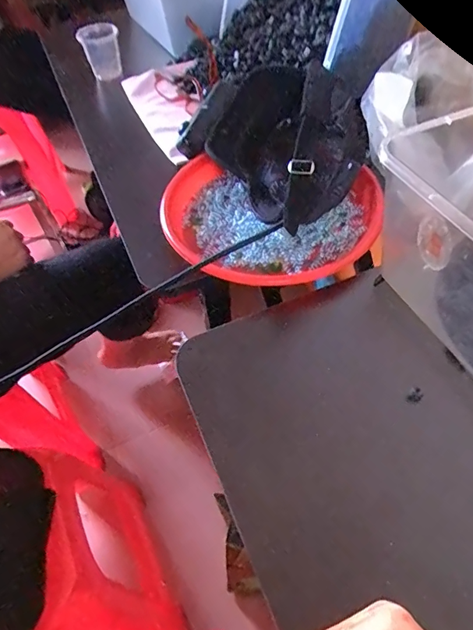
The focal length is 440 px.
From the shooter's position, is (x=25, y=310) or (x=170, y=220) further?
(x=25, y=310)

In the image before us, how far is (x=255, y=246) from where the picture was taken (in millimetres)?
463

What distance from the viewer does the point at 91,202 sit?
5.278 ft

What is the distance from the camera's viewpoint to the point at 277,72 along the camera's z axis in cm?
56.8

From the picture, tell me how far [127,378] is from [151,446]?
0.210 metres

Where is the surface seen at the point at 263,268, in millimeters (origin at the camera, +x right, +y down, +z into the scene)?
(28, -48, 460)

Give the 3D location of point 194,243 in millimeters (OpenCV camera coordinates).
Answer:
(-46, -80, 491)

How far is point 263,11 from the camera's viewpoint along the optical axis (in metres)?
0.704

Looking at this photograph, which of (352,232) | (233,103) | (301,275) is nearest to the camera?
(301,275)

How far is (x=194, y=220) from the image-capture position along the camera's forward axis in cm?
51.7

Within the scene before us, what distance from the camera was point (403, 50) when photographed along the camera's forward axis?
1.715ft

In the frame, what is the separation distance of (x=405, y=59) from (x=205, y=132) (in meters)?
0.252

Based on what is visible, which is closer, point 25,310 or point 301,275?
point 301,275

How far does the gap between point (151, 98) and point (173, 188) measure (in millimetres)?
271

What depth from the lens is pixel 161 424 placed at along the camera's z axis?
1232 millimetres

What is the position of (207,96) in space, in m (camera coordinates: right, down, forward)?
(-0.038, -0.288, 0.583)

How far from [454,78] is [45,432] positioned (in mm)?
1026

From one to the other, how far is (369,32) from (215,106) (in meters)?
0.216

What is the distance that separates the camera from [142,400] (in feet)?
3.950

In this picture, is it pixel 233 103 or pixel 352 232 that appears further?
pixel 233 103

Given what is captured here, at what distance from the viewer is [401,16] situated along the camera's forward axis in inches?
22.63

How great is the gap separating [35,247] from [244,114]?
1384 mm

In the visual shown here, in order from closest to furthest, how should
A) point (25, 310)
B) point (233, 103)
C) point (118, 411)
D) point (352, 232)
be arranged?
1. point (352, 232)
2. point (233, 103)
3. point (25, 310)
4. point (118, 411)
